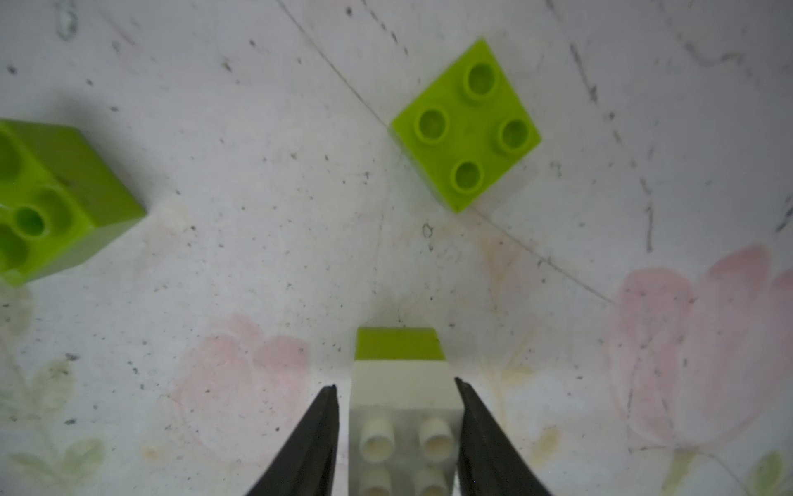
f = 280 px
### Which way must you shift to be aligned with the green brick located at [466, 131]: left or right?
right

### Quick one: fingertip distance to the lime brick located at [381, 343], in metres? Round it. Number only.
0.02

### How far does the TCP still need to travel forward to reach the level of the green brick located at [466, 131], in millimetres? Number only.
22

